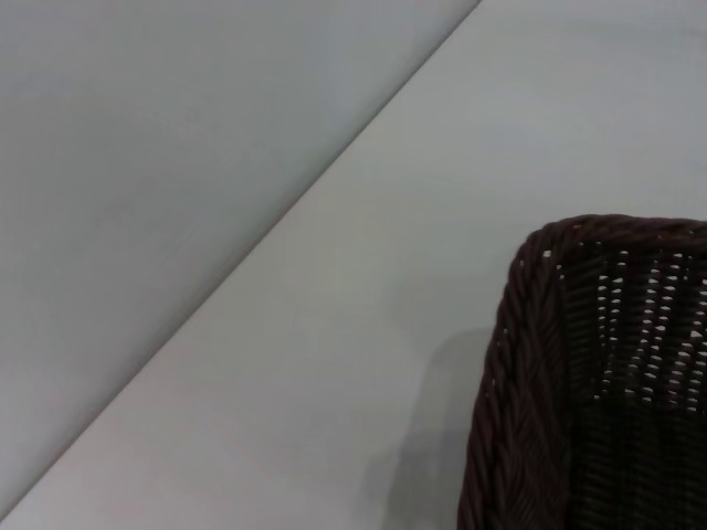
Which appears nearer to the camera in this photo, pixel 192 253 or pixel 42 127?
pixel 42 127

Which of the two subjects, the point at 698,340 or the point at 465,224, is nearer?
the point at 698,340

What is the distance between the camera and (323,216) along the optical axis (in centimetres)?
46.8

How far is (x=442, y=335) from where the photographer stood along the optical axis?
1.294 ft

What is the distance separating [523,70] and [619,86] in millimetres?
76

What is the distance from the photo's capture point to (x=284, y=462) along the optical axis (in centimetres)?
35.3

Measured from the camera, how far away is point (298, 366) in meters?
0.392

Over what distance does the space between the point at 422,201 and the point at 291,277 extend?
10.9 centimetres

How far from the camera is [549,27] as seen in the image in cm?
59.3

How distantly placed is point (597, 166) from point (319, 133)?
19.6 cm

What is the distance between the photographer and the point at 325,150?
19.70 inches

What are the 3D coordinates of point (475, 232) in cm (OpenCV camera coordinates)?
(8.6, -2.4, 44.6)

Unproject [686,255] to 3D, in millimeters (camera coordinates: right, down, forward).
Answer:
(155, -6, 309)

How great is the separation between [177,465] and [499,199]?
269 mm

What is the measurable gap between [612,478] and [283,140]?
283 mm

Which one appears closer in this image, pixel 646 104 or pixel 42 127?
pixel 42 127

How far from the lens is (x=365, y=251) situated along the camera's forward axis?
0.445 meters

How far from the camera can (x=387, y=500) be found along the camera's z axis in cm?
33.2

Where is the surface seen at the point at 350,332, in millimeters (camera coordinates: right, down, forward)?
(3, 39, 402)

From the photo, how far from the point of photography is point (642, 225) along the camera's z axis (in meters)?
0.308

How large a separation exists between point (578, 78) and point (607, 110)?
0.046 metres
